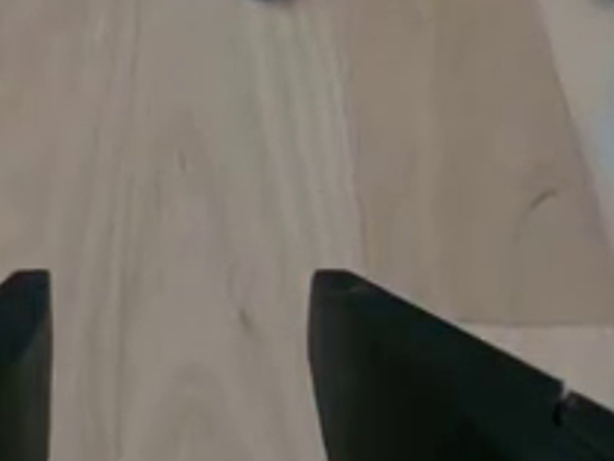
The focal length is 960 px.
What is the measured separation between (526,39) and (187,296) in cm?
10.3

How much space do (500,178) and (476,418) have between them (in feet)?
0.452

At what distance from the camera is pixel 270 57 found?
0.723ft

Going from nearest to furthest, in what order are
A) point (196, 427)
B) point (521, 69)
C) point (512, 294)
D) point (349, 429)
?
point (349, 429)
point (196, 427)
point (512, 294)
point (521, 69)

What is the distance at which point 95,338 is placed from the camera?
0.582 feet

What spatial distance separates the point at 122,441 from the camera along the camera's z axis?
0.551 feet

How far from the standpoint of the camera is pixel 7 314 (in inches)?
3.47

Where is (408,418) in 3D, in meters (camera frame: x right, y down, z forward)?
(0.008, 0.016, 0.086)

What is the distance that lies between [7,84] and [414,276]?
0.319 feet

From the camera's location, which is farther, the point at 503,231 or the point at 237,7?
the point at 237,7

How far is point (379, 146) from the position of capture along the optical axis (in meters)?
0.210

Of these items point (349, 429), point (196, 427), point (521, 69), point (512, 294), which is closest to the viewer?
point (349, 429)

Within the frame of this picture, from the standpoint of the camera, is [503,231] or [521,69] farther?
[521,69]

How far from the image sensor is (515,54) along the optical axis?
0.229 m

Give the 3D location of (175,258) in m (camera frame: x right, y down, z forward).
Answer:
(-0.026, 0.006, 0.189)

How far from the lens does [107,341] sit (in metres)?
0.177

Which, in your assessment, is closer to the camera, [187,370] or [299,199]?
[187,370]

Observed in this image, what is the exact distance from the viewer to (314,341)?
10.9 centimetres

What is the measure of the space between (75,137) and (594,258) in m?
0.106

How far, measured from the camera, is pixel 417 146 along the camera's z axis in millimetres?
211

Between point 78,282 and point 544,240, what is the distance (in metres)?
0.092

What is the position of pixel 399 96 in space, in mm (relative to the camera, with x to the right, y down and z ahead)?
(19, -30, 218)

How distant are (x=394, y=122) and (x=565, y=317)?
5.3 cm
